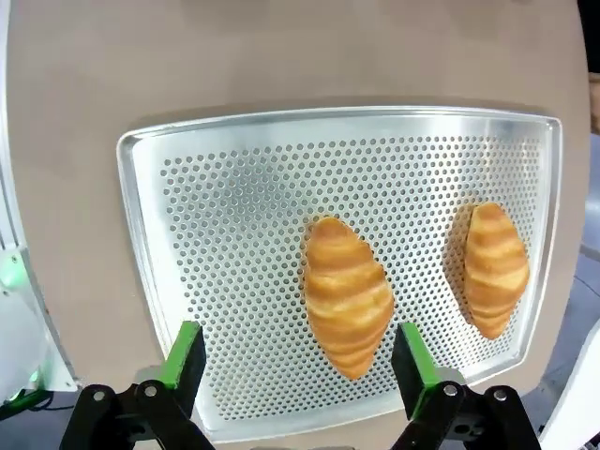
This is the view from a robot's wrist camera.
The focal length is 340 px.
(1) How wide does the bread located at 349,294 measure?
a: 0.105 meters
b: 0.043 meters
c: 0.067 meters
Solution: c: 0.067 meters
